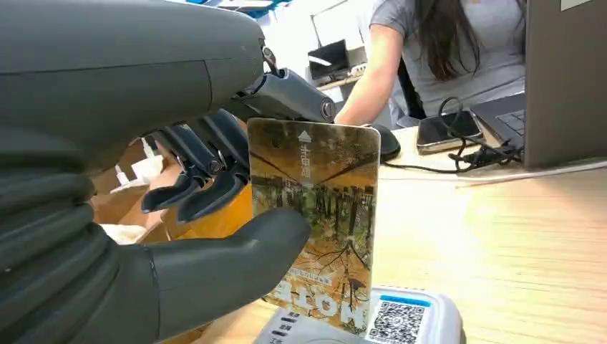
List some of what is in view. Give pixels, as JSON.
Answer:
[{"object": "grey sensor", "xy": [401, 318]}]

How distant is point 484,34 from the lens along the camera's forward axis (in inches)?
20.46

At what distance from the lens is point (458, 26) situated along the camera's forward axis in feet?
1.718

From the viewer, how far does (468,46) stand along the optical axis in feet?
1.756
